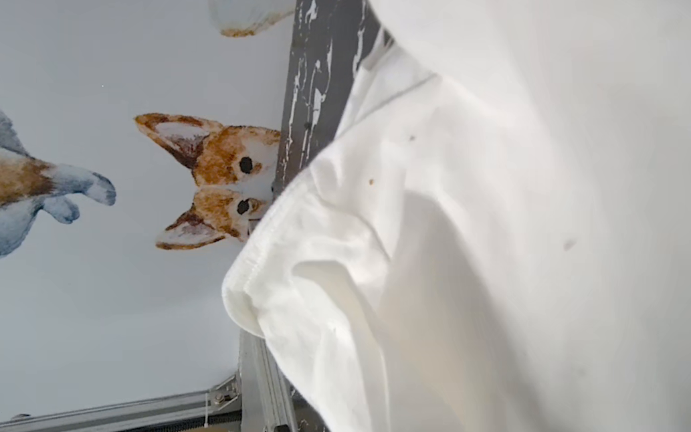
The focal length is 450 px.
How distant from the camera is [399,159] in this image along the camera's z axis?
119 millimetres

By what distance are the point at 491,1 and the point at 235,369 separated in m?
0.640

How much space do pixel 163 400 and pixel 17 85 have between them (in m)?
0.420

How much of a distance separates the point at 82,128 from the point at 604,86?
42.0 cm

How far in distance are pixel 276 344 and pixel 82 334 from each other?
1.469 ft

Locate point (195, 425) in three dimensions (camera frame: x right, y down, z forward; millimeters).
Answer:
(-206, 278, 633)

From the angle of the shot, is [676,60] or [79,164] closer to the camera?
[676,60]

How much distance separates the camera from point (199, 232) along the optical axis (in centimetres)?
48.8

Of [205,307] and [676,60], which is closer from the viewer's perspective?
[676,60]

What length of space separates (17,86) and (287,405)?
29.4 cm

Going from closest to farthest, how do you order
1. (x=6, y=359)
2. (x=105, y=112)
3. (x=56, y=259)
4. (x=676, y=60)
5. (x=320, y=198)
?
1. (x=676, y=60)
2. (x=320, y=198)
3. (x=105, y=112)
4. (x=56, y=259)
5. (x=6, y=359)

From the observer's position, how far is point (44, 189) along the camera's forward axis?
42.3 centimetres

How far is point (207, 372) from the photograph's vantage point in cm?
63.0

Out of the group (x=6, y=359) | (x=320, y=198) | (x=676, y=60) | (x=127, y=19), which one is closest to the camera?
(x=676, y=60)

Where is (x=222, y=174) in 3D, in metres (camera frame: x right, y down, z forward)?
(-0.113, -0.033, 0.456)

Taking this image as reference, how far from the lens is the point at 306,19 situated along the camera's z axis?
26.8 cm

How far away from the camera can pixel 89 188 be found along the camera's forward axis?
433 millimetres

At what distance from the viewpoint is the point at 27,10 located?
34.6cm

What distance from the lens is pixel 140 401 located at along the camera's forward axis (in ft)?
2.059

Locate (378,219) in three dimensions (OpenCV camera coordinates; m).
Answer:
(0.010, 0.001, 0.126)

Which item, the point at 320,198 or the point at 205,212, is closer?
the point at 320,198

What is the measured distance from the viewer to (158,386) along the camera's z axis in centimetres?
62.0

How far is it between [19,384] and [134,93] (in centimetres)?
37.6
